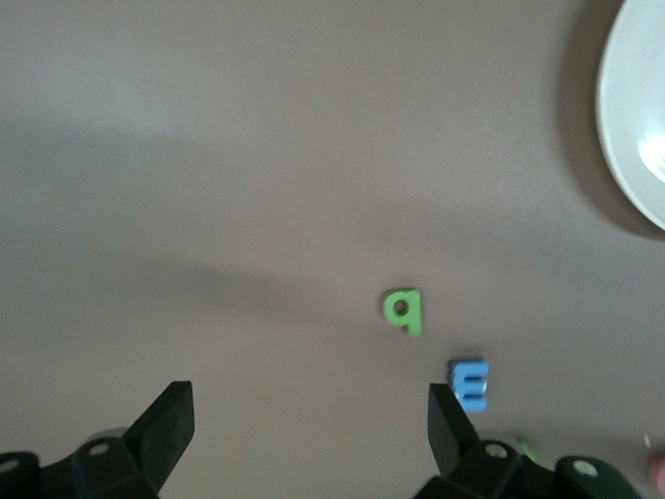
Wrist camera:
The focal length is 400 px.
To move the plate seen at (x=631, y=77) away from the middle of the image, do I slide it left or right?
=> Right.
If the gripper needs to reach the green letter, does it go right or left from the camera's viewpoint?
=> Right.
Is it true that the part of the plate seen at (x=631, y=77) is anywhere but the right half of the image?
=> No.
